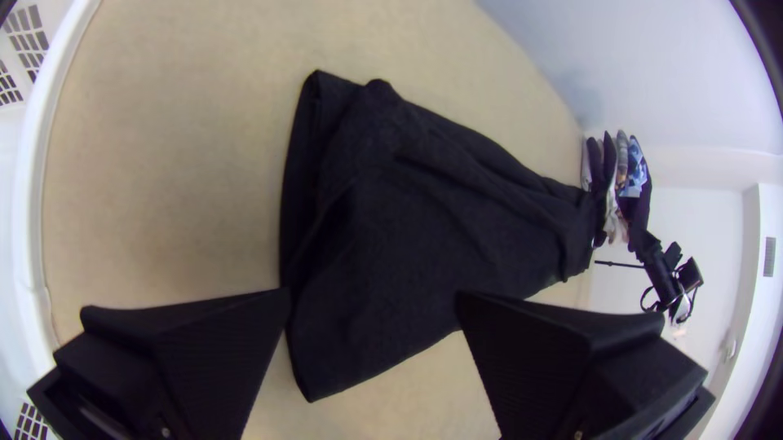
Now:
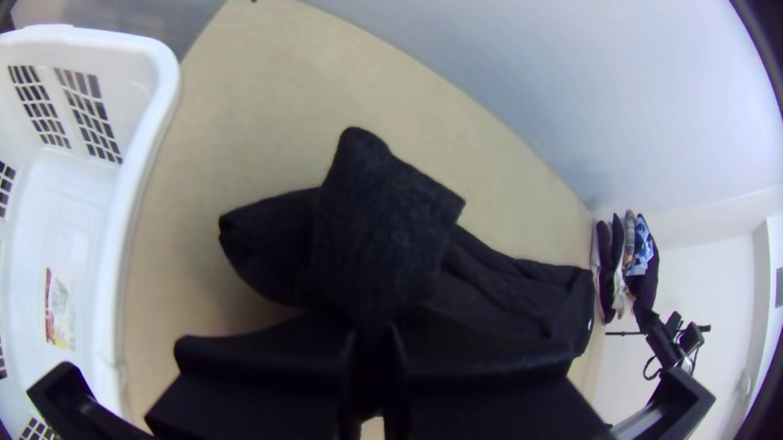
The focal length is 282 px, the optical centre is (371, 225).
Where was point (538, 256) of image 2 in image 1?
[529, 155]
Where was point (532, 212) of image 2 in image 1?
[519, 107]
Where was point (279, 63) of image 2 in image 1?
out of view
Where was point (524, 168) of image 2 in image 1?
[509, 61]
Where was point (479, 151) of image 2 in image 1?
[457, 32]
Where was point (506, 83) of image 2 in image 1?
out of view
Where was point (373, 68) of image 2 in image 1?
out of view
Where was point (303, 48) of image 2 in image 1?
out of view
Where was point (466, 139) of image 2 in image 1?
[441, 18]
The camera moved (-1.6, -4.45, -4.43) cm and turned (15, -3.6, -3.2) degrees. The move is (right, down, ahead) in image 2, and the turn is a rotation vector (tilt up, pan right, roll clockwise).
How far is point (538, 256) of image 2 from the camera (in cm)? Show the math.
In image 1: (529, 155)
Lens distortion: too large to triangulate
Estimated depth ≈ 39.0 cm
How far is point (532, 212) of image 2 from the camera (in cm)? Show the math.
In image 1: (519, 107)
Lens distortion: too large to triangulate
Estimated depth ≈ 39.8 cm
